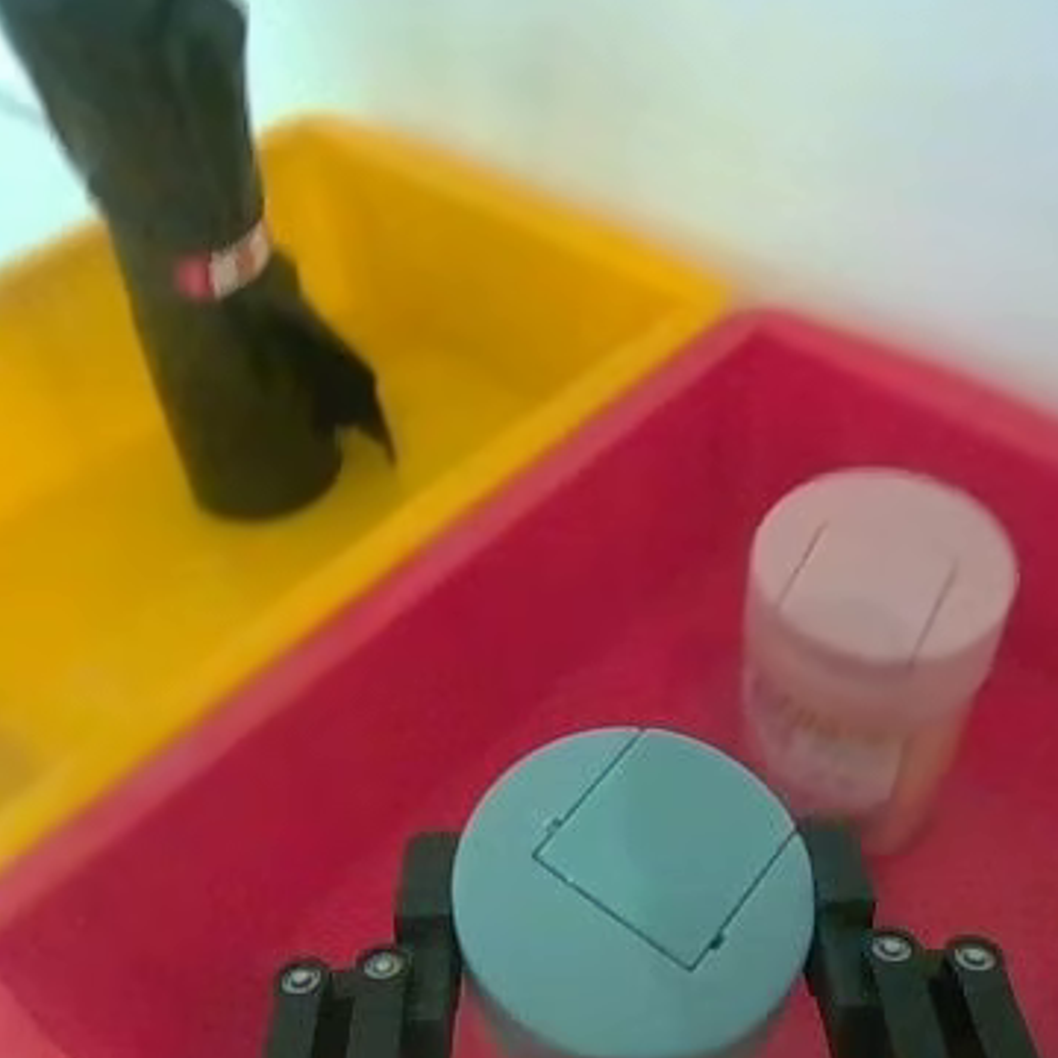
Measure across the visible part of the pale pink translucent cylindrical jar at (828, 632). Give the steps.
Physical span: about 4.7 cm
Opposite edges: (746, 596), (975, 696)
Apparent span = sqrt((975 - 746)^2 + (696 - 596)^2) = 250 px
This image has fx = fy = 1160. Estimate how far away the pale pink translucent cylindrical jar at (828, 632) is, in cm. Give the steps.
Distance from the camera = focal length * physical span / apparent span = 1160 * 4.7 / 250 = 21.8 cm
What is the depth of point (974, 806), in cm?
27.1
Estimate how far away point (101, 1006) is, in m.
0.222
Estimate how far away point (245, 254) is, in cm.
28.7
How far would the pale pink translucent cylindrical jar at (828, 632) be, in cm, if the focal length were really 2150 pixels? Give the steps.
Distance from the camera = focal length * physical span / apparent span = 2150 * 4.7 / 250 = 40.4 cm
